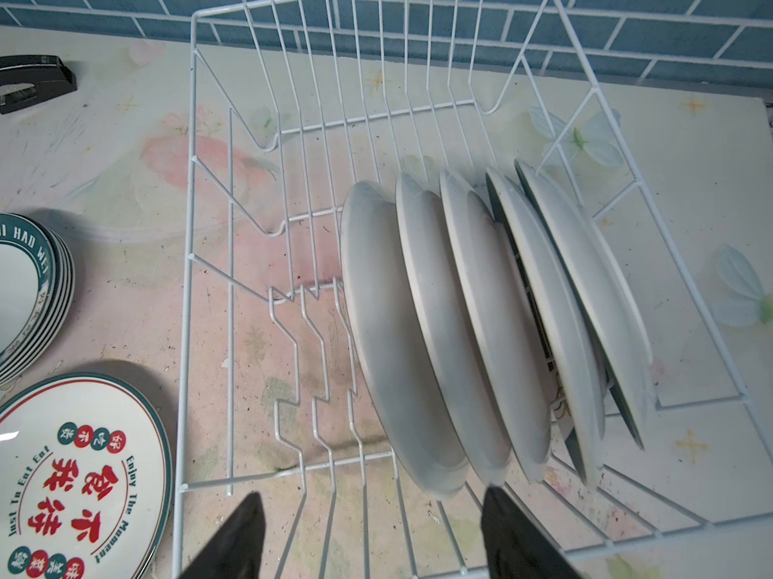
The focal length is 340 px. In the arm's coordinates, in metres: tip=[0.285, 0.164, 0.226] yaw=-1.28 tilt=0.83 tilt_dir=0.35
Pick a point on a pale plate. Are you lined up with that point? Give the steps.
Pale plate: pixel (499, 309)
Spot straight below the gripper: (382, 470)
Error right in the picture ≈ 0.059 m
Error up in the picture ≈ 0.072 m
Picture right, in the arm's axes = (cos(yaw), sin(yaw)) = (cos(-1.28), sin(-1.28)) = (0.287, -0.958)
Picture up, in the arm's axes = (-sin(yaw), cos(yaw)) = (0.958, 0.287)
Move = error right * picture right + error up * picture up = 0.059 * (0.287, -0.958) + 0.072 * (0.958, 0.287) = (0.086, -0.036) m
Goal = tip + move = (0.285, 0.164) + (0.086, -0.036) = (0.371, 0.128) m
Length of the move = sqrt(0.086^2 + (-0.036)^2) = 0.093 m
Lined up (within 0.02 m)? 0.093 >= 0.02, so no
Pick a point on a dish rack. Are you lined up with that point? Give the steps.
Dish rack: pixel (326, 123)
Spot straight below the gripper: (382, 470)
Error right in the picture ≈ -0.061 m
Error up in the picture ≈ 0.369 m
Picture right, in the arm's axes = (cos(yaw), sin(yaw)) = (cos(-1.28), sin(-1.28)) = (0.287, -0.958)
Picture up, in the arm's axes = (-sin(yaw), cos(yaw)) = (0.958, 0.287)
Move = error right * picture right + error up * picture up = -0.061 * (0.287, -0.958) + 0.369 * (0.958, 0.287) = (0.336, 0.164) m
Goal = tip + move = (0.285, 0.164) + (0.336, 0.164) = (0.621, 0.328) m
Length of the move = sqrt(0.336^2 + 0.164^2) = 0.374 m
Lined up (within 0.02 m)? 0.374 >= 0.02, so no
